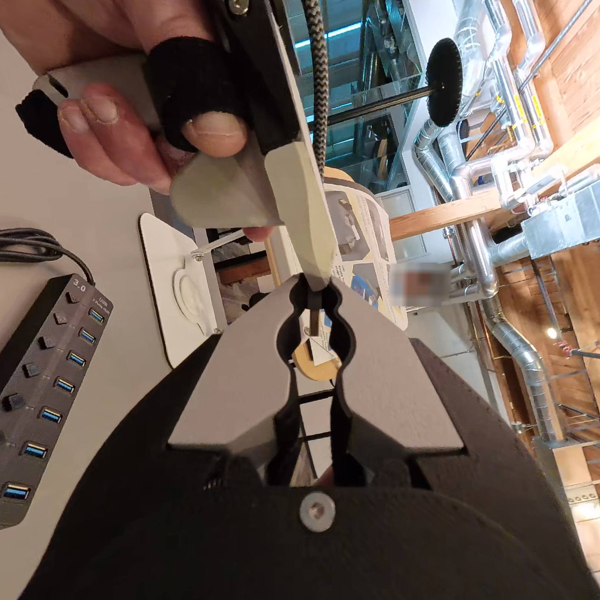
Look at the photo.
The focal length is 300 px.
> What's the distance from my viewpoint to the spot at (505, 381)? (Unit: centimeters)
352.4 cm
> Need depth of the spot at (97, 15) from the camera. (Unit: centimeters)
11.4 cm
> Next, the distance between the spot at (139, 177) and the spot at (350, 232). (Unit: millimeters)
410 mm
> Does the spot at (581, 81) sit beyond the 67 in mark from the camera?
yes
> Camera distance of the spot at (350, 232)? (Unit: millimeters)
513 mm
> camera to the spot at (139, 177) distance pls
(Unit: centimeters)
14.1 cm
